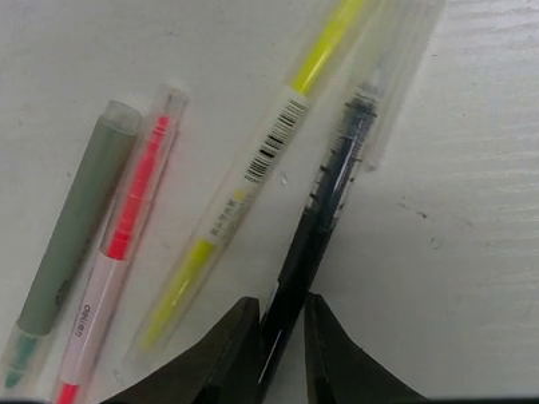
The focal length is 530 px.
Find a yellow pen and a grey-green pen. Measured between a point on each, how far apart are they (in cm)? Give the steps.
Yellow pen: at (356, 2), depth ≈ 13.4 cm
Grey-green pen: at (113, 138), depth ≈ 15.2 cm
Difference across the image ≈ 7.5 cm
Depth difference = 15.2 - 13.4 = 1.8 cm
Total distance = sqrt(difference across the image^2 + depth difference^2) = sqrt(7.5^2 + 1.8^2) = 7.7 cm
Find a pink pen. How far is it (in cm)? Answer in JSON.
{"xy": [145, 169], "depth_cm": 15.4}
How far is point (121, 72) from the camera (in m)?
0.155
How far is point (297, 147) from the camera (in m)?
0.145
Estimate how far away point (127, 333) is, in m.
0.172
